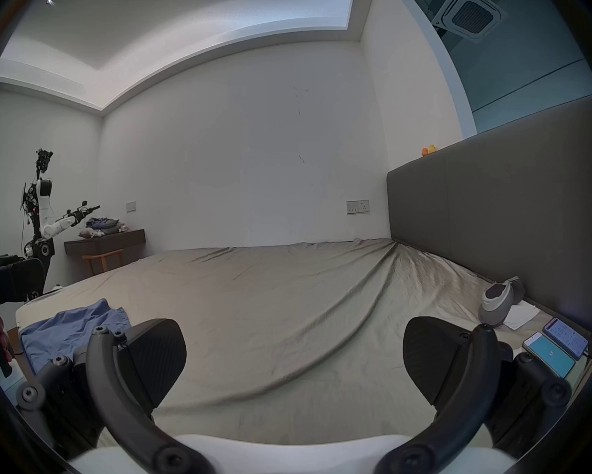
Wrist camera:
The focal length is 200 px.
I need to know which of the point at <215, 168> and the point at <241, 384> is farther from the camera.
The point at <215, 168>.
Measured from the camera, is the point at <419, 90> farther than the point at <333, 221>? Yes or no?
No.
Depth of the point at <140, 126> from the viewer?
About 1.39 m.
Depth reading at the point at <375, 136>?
About 1.30 m.
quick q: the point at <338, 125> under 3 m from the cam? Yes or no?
Yes.
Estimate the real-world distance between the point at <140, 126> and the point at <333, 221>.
About 2.19 m.
